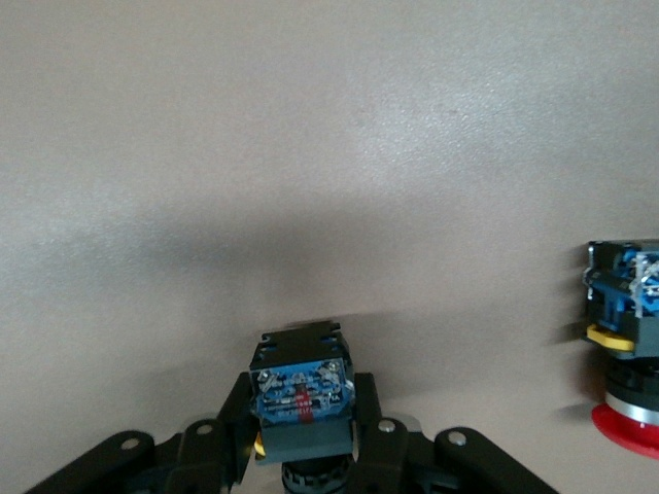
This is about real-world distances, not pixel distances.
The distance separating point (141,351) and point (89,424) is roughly 4.6 cm.
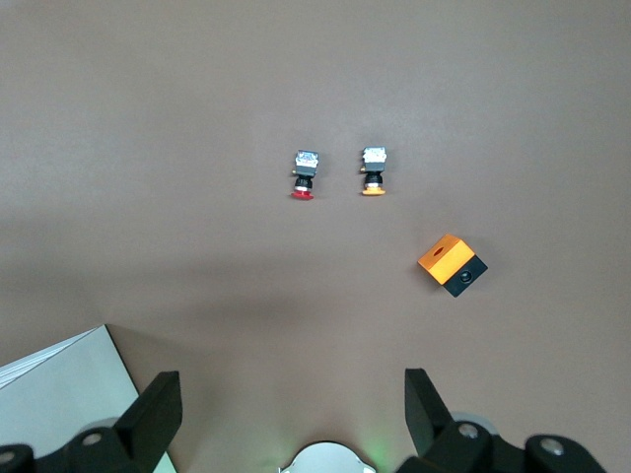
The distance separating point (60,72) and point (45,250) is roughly 31.5 cm.
